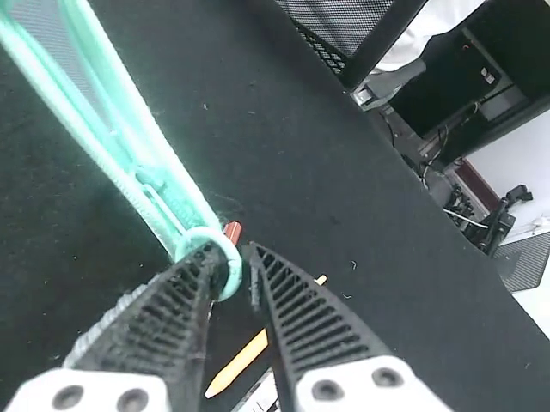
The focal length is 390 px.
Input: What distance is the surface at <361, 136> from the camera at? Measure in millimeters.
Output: Roughly 462 mm.
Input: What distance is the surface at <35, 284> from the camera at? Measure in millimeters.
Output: Roughly 268 mm.
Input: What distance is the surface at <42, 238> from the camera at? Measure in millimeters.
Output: Roughly 282 mm.
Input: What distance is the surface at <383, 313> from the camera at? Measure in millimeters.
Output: Roughly 370 mm.
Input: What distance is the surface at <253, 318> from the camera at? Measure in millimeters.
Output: Roughly 319 mm.
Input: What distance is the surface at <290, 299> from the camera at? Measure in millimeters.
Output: Roughly 105 mm.
